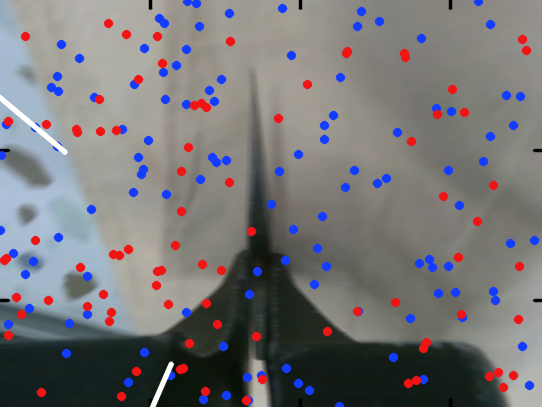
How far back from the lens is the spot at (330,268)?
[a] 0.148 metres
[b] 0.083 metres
a
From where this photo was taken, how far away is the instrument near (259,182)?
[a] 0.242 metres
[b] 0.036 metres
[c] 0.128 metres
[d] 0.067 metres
c
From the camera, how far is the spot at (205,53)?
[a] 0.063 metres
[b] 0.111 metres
b
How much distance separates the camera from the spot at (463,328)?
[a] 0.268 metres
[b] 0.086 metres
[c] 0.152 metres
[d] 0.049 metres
c
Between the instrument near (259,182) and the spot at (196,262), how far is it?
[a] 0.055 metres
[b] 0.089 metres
a
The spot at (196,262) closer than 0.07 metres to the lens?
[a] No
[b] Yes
a
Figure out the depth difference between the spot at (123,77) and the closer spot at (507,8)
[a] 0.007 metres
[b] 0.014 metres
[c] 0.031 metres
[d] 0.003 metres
c
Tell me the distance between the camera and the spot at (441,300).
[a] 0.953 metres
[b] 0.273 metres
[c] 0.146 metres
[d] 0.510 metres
c
